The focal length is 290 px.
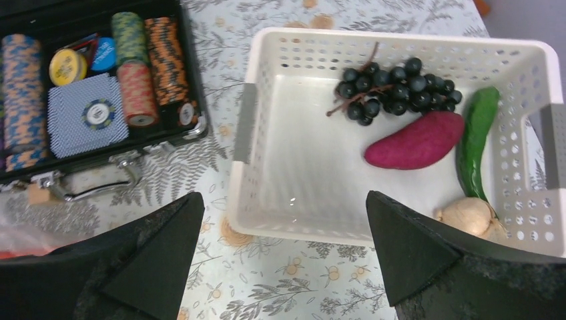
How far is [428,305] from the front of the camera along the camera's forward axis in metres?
0.086

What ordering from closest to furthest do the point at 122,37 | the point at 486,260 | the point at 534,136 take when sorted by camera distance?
the point at 486,260 → the point at 534,136 → the point at 122,37

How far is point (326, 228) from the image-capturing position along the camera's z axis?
1.068 feet

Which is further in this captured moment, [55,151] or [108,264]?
[55,151]

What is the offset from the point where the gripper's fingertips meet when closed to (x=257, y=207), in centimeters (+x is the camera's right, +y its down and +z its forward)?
(-3.2, 3.3, 18.7)

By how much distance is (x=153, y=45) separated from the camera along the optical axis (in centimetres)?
35.5

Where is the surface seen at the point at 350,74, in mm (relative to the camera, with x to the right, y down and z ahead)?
(74, -103, 332)

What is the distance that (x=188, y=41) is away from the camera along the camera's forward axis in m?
0.360

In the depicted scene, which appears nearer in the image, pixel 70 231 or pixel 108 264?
pixel 108 264

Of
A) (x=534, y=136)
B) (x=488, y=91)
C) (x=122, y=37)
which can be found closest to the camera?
(x=534, y=136)

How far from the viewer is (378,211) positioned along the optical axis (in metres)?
0.133

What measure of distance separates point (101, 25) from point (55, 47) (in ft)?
0.233

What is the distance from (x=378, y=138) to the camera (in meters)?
0.347

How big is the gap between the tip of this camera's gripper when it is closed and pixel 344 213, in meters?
0.199

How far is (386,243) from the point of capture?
0.121m

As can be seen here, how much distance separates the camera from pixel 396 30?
383 mm

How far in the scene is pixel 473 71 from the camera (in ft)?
1.057

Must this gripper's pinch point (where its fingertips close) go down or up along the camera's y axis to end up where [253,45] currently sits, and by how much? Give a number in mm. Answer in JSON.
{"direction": "up", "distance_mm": 138}

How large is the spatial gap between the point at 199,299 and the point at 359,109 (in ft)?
0.924

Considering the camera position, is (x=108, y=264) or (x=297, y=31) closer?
(x=108, y=264)

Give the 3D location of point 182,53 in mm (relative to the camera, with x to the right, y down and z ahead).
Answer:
(-129, -138, 359)

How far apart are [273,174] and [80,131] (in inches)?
9.53

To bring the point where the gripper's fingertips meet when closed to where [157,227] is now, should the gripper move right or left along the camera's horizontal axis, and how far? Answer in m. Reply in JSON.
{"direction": "left", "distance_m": 0.043}

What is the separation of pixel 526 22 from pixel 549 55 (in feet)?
0.402

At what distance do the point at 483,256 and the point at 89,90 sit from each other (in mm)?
431

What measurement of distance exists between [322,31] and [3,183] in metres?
0.400

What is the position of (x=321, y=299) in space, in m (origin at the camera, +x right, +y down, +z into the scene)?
(0.039, 0.149, 0.316)
